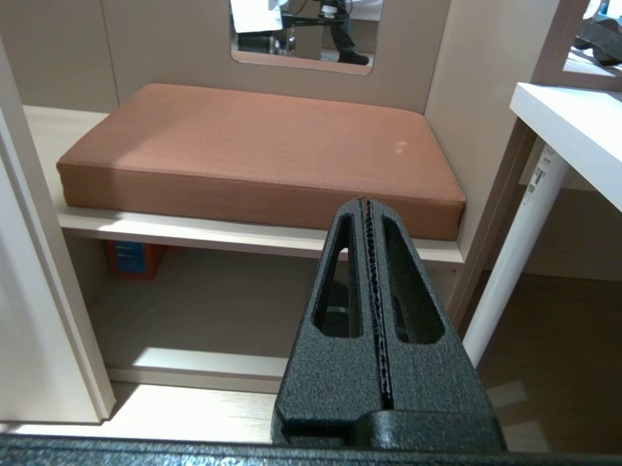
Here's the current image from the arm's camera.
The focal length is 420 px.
camera depth of the spot at (531, 186) = 533 millimeters
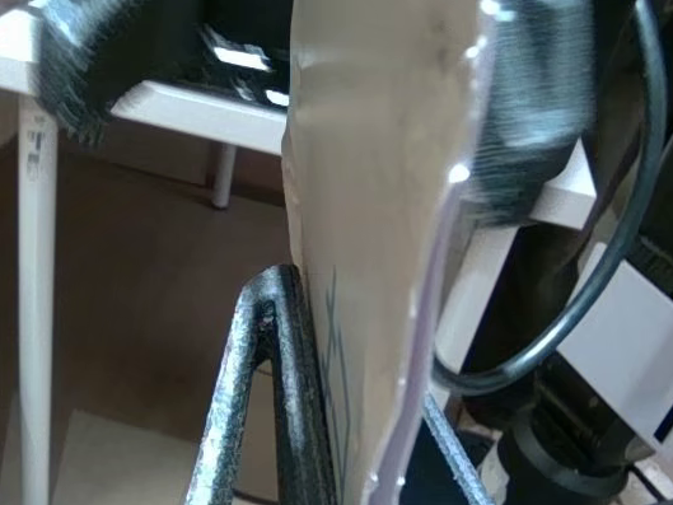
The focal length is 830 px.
camera depth of the white table leg at pixel (34, 317) = 918 millimeters
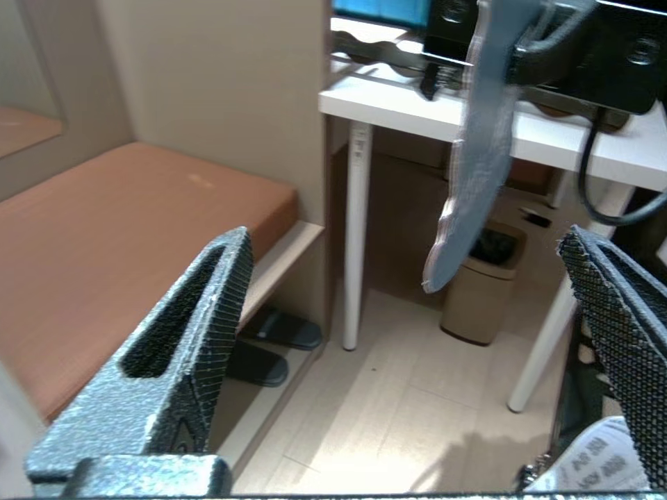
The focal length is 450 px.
camera depth of the spot at (404, 359) = 1229 millimeters
